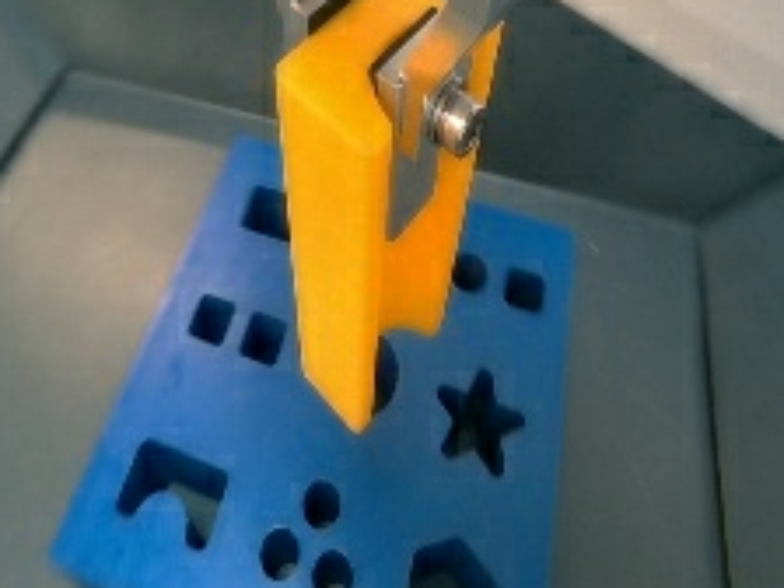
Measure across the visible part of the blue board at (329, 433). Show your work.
True span ≈ 22.5 cm
Opposite edges: (135, 369), (554, 508)
Span in the image = sqrt((554 - 135)^2 + (508 - 369)^2) = 441 px
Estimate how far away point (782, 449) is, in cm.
28.7
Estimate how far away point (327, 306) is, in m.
0.16
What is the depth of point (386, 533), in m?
0.26
